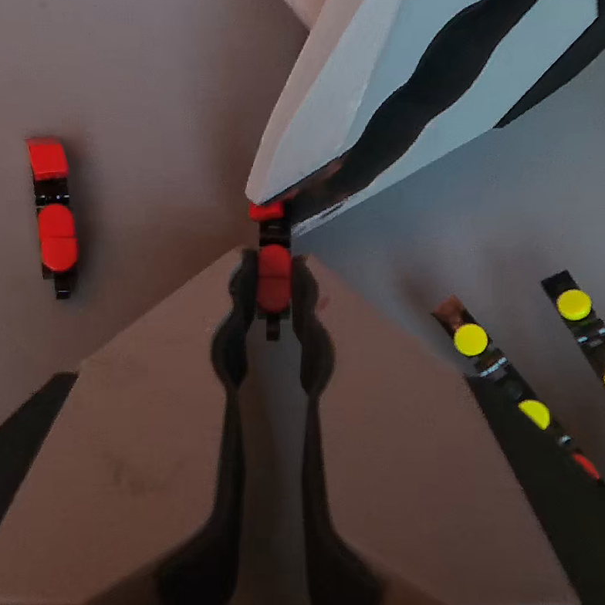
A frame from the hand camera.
distance from the small red-and-black lego assembly near [272, 287] to the spot at pixel [454, 135]? Roughly is fine. 6 centimetres
Estimate the camera's range to the spot at pixel [208, 278]. Roughly is fine. 12 centimetres
What's the depth of the small red-and-black lego assembly near [272, 287] in this frame? Roughly is fine. 14 centimetres
Checking: how far is the spot at pixel [481, 525] from my camera right now? Roughly is fine. 7 centimetres
Next: depth of the spot at pixel [454, 135] minus depth of the spot at pixel [378, 438]. Roughly is fine. 8 centimetres
From where this photo was taken, how far away is the spot at pixel [364, 288]? Roughly is fine. 18 centimetres
